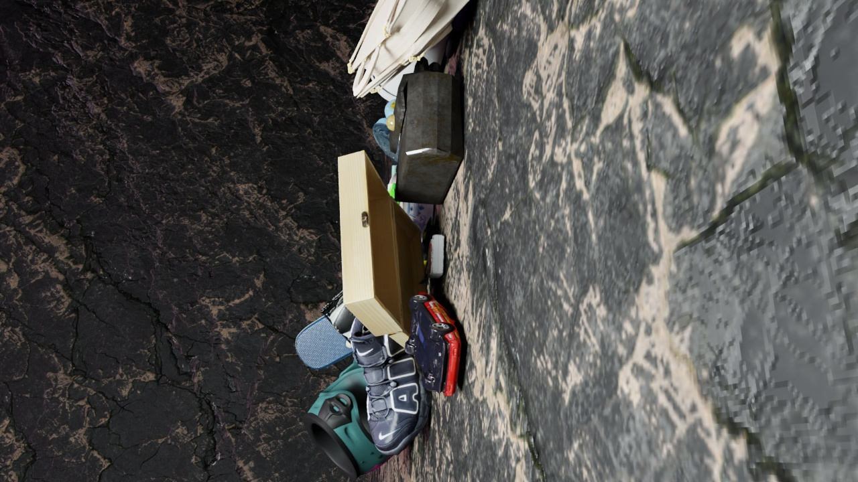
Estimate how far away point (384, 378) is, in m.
0.920
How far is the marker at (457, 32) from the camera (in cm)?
92.2
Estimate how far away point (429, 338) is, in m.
0.778
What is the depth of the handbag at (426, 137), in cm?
93.0
